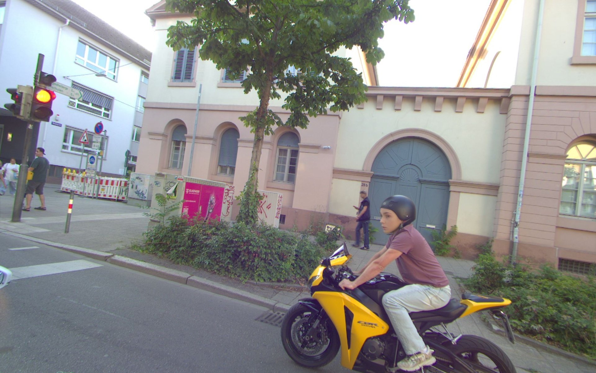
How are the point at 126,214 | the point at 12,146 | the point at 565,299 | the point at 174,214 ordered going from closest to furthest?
the point at 565,299 → the point at 174,214 → the point at 126,214 → the point at 12,146

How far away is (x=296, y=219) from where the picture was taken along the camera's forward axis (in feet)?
37.9

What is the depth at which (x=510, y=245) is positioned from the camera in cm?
937

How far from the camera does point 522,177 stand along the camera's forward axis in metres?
9.37

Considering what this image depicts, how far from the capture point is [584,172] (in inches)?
367

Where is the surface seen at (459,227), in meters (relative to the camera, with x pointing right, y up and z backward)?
(5.38, -1.06, -10.30)

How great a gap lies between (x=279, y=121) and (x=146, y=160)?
1025 cm

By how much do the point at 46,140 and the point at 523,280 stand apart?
2620 cm

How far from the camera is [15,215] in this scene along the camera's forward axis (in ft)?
24.0

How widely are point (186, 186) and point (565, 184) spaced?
36.6ft

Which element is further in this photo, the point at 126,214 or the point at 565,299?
the point at 126,214

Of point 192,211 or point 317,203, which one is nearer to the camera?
point 192,211

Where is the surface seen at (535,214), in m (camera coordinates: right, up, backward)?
(7.16, -0.57, -9.30)

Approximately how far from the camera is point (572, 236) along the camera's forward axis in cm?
919

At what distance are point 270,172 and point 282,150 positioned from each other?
43.9 inches

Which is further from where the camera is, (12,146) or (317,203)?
(12,146)

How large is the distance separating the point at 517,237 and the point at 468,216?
57.2 inches

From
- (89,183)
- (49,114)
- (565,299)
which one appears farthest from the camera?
(89,183)

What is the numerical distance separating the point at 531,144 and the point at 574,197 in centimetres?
201

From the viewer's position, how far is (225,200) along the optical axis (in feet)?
31.1

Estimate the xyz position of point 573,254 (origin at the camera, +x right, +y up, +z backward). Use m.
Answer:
(7.94, -1.65, -8.86)

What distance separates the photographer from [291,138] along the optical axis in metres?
12.4

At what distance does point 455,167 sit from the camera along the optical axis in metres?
10.4
